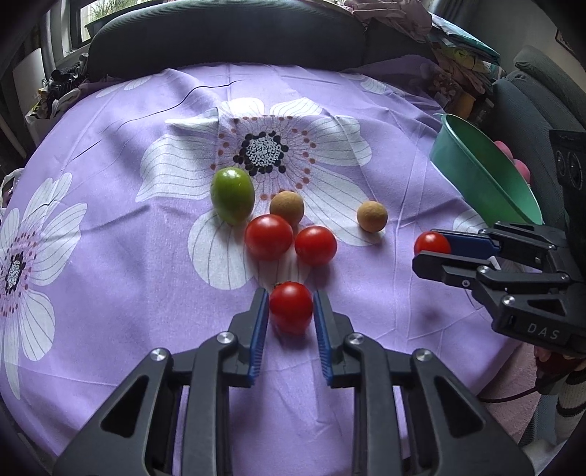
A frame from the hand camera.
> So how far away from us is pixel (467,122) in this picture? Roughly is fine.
It's roughly 9 inches from the lens.
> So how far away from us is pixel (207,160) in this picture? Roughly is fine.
It's roughly 7 inches from the lens.
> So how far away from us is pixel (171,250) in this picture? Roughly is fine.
It's roughly 5 inches from the lens.
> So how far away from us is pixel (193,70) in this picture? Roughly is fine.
It's roughly 13 inches from the lens.
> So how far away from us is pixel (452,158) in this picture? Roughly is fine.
It's roughly 8 inches from the lens.
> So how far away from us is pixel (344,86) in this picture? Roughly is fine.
It's roughly 14 inches from the lens.
